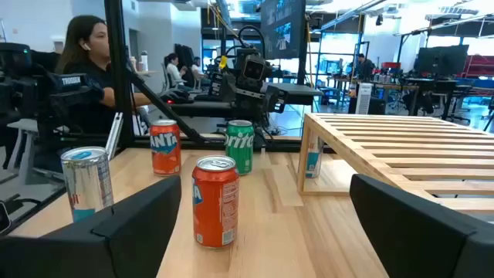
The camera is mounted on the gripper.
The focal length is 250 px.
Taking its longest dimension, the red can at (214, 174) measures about 12.7 centimetres.
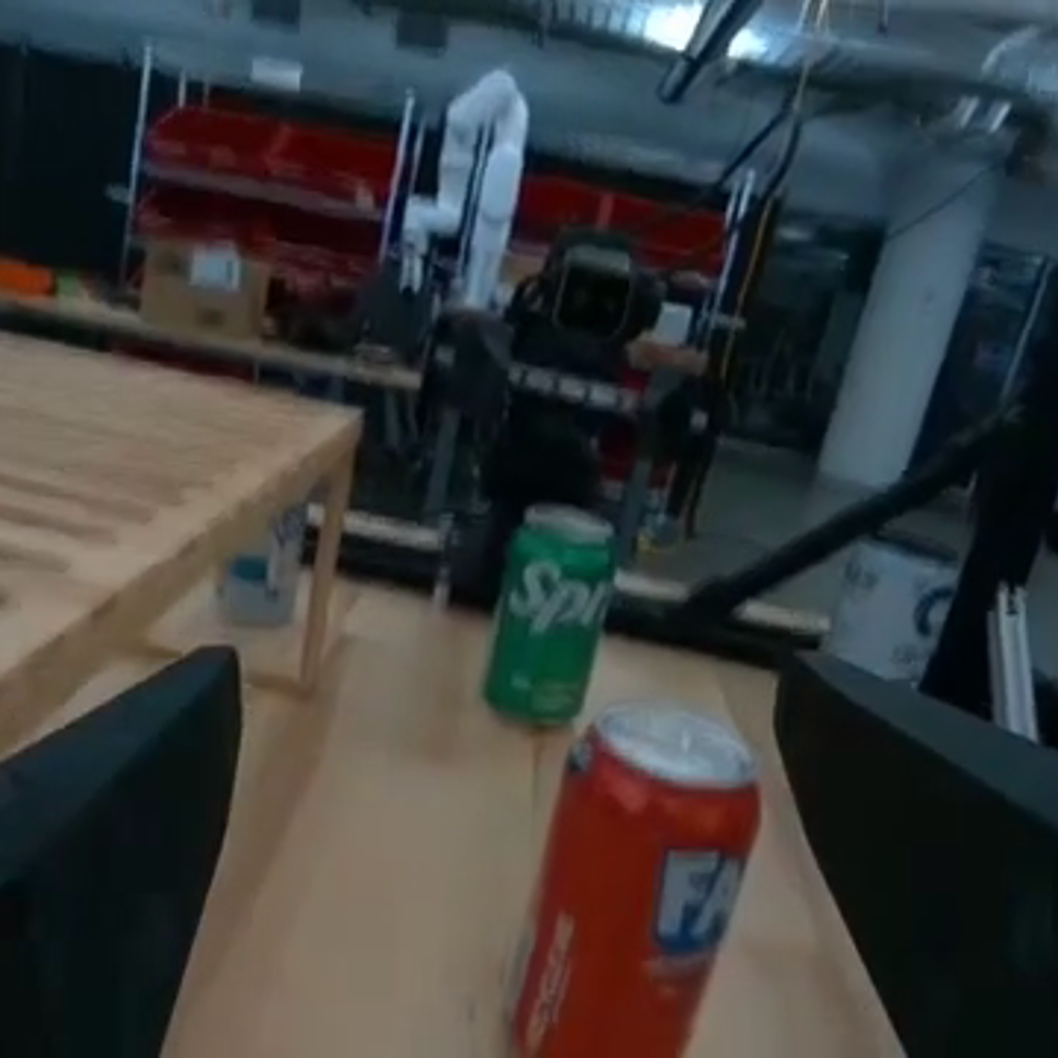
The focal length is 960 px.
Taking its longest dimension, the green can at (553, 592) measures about 12.9 centimetres.
